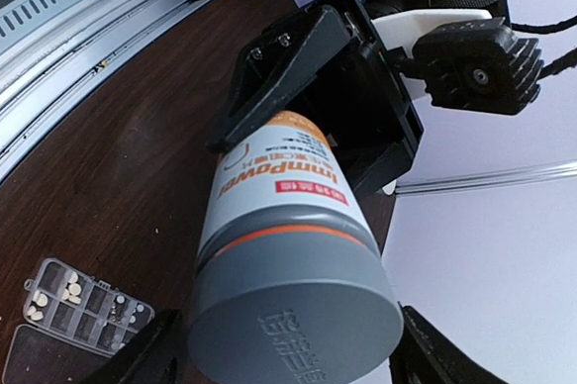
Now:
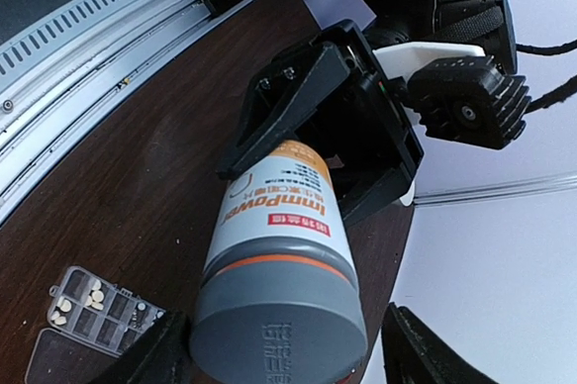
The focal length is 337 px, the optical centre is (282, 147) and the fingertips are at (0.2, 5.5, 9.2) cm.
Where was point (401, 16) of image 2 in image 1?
out of view
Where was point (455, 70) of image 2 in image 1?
[466, 31]
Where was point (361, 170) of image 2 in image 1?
[361, 146]
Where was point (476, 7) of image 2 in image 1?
out of view
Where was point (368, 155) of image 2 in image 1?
[367, 131]
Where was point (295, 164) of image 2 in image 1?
[296, 133]
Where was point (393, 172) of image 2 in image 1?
[396, 147]
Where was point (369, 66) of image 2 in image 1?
[368, 36]
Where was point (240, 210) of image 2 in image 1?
[239, 180]
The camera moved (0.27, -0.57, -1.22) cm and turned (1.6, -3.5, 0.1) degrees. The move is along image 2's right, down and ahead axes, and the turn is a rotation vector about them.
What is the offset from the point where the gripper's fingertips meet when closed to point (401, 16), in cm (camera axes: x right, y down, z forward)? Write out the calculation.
Same point in image 1: out of view, so can't triangulate
Estimated depth ≈ 24.3 cm
Right of the camera ≈ 9.5 cm
Down from the camera ≈ -10.5 cm
From the fingertips = (right, down, depth) - fingertips = (9.5, -10.5, 24.3) - (0.2, 5.5, 9.2) = (9.3, -16.0, 15.1) cm
Between the fingers? no
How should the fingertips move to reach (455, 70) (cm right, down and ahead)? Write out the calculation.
Same point in image 1: (466, 31)
Lens distortion: too large to triangulate
Estimated depth ≈ 12.1 cm
Right of the camera ≈ 7.0 cm
Down from the camera ≈ -3.1 cm
From the fingertips = (right, down, depth) - fingertips = (7.0, -3.1, 12.1) - (0.2, 5.5, 9.2) = (6.8, -8.6, 2.9) cm
Between the fingers? no
